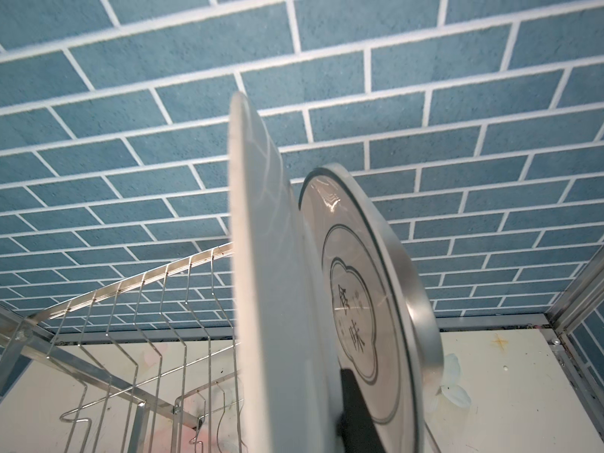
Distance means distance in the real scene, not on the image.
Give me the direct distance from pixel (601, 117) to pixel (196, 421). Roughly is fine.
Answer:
70 cm
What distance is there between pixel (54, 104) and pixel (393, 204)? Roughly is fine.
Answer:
40 cm
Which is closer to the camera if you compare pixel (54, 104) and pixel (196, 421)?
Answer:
pixel (54, 104)
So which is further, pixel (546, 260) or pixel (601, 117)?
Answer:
pixel (546, 260)
